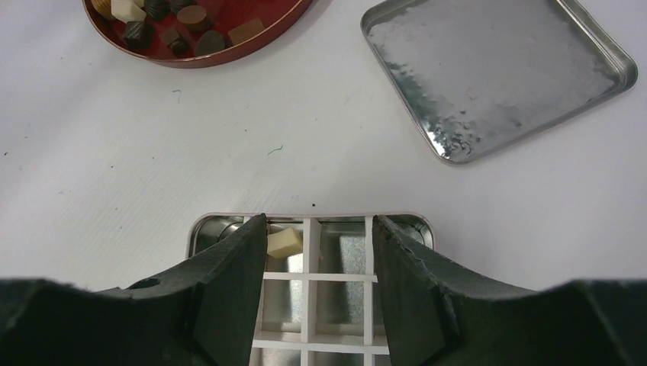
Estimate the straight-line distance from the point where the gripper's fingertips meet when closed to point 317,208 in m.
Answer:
0.147

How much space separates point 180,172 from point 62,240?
137 mm

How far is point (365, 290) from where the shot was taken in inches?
8.83

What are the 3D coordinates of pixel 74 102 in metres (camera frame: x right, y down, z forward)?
(-0.281, -0.093, 0.371)

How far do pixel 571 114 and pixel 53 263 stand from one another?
50.2cm

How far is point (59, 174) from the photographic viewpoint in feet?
1.142

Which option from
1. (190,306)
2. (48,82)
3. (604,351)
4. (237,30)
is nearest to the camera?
(604,351)

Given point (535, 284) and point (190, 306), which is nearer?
point (190, 306)

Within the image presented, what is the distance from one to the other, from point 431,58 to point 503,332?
1.033 feet

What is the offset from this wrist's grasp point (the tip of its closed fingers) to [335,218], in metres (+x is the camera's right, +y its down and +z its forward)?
(0.012, 0.010, 0.106)

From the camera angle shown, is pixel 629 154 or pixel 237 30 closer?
pixel 629 154

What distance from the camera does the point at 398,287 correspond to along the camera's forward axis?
0.323 ft

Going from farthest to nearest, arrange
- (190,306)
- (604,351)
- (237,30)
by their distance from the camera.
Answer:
(237,30) → (190,306) → (604,351)

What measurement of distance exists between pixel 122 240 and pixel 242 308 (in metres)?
0.273

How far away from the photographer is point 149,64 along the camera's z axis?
368 millimetres

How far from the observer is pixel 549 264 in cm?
25.6

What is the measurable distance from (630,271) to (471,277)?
26.2cm

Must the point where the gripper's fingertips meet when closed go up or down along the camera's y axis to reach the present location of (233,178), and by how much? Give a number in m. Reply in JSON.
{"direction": "up", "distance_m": 0.022}

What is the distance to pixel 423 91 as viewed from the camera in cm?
30.9

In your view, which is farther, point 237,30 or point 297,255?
point 237,30

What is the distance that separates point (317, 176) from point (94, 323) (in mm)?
264

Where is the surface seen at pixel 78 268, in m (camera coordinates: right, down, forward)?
(-0.236, 0.081, 0.316)

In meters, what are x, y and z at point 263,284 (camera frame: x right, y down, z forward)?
(-0.050, 0.085, 0.280)

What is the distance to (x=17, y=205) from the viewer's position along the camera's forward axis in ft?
1.134

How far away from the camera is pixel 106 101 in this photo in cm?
36.4

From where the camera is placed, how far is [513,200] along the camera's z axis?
0.894ft

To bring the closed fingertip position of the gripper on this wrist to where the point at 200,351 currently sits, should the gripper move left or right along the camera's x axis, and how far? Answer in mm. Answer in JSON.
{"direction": "left", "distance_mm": 24}
